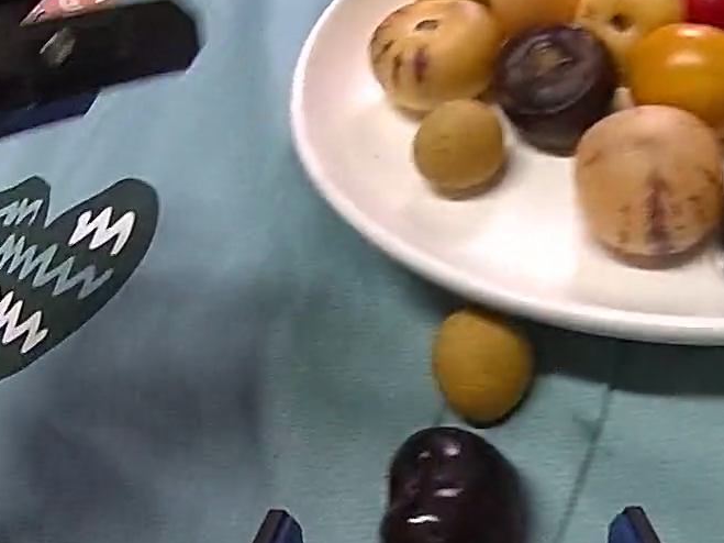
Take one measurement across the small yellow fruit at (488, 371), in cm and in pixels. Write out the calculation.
Physical size ~ 2.6 cm
Edge pixels: (437, 331), (522, 398)
Size in the image = sqrt((522 - 437)**2 + (398 - 331)**2) = 108 px
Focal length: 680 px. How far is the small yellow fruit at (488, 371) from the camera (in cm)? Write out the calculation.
Distance from the camera = focal length * physical size / size in the image = 680 * 2.6 / 108 = 16.4 cm
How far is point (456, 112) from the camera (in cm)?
19.2
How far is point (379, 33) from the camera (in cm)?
21.1
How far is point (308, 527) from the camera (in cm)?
16.4
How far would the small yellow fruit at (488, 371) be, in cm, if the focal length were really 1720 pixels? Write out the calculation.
Distance from the camera = focal length * physical size / size in the image = 1720 * 2.6 / 108 = 41.4 cm
